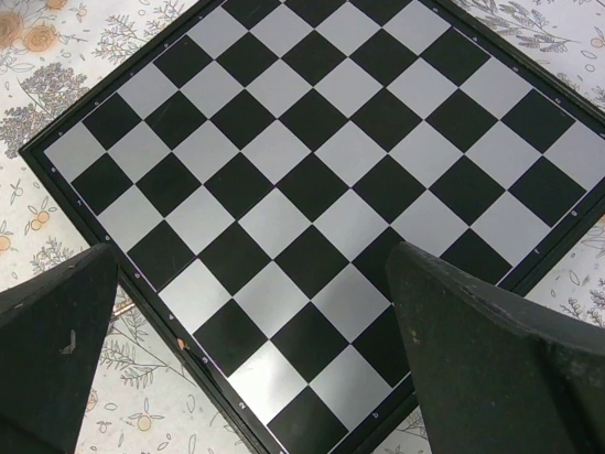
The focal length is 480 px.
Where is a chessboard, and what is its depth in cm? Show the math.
Pixel: (326, 123)
Edges: (163, 334), (476, 21)
Apparent span = sqrt((476 - 163)^2 + (334 - 21)^2) = 443 px
Actual span: about 31.1 cm
Distance = focal length * actual span / apparent span = 480 * 31.1 / 443 = 33.7 cm
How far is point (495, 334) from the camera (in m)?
0.084
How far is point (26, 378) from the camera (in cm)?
9.2
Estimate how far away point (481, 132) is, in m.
0.320
